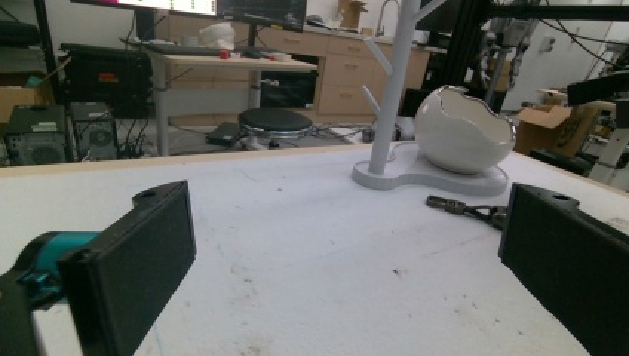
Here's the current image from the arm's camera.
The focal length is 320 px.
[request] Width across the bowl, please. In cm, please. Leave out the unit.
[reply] 12.7
